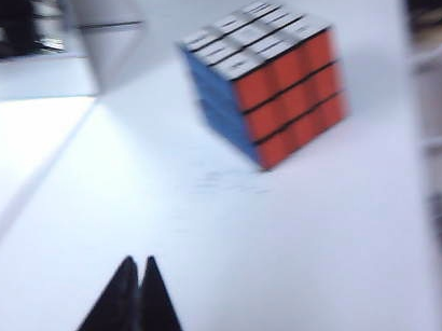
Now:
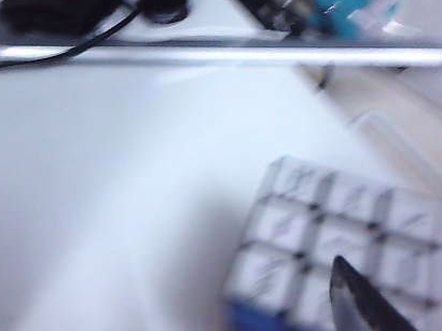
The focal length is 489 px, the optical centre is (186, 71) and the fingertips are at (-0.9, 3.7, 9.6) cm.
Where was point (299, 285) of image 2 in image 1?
[210, 43]
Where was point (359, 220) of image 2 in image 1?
[272, 26]
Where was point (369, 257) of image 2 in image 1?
[257, 39]
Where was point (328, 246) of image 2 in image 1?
[241, 32]
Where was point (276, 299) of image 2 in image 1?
[195, 46]
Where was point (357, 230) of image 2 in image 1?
[265, 29]
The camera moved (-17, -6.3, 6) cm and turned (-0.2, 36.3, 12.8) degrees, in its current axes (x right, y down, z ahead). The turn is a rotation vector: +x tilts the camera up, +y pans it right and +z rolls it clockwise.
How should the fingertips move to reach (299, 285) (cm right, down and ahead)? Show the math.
Match in image 1: (210, 43)
Lens distortion: small
Without the rotation = (210, 43) rotated by (0.2, -36.3, -12.8) degrees = (-144, 70)
Shift in x = -144 - 299 = -443 px
Pixels from centre = -144 - 186 = -330 px
Depth = (focal length · move right - pixels from centre · move ahead) / shift = (489 · (-17) - (-330) · 6) / (-443) = (-8313 - (-1980)) / (-443) = -6333 / (-443) = 14.3 cm
Right of the camera = (x - centre x) · depth / focal length = (299 - 186) · 14.3 / 489 = 3.3 cm
Down from the camera = (y - centre y) · depth / focal length = (285 - 71) · 14.3 / 489 = 6.3 cm
Offset = (right, down, depth) - fingertips = (3.3, 6.3, 14.3) - (-0.9, 3.7, 9.6) = (4.2, 2.6, 4.7) cm
Between the fingers? no
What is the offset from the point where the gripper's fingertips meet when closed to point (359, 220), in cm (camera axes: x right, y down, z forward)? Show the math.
Match in image 1: (272, 26)
Lens distortion: small
Without the rotation = (272, 26) rotated by (0.2, -36.3, -12.8) degrees = (-68, 38)
Shift in x = -68 - 359 = -427 px
Pixels from centre = -68 - 186 = -254 px
Depth = (focal length · move right - pixels from centre · move ahead) / shift = (489 · (-17) - (-254) · 6) / (-427) = (-8313 - (-1524)) / (-427) = -6789 / (-427) = 15.9 cm
Right of the camera = (x - centre x) · depth / focal length = (359 - 186) · 15.9 / 489 = 5.6 cm
Down from the camera = (y - centre y) · depth / focal length = (220 - 71) · 15.9 / 489 = 4.8 cm
Offset = (right, down, depth) - fingertips = (5.6, 4.8, 15.9) - (-0.9, 3.7, 9.6) = (6.5, 1.1, 6.3) cm
Between the fingers? no
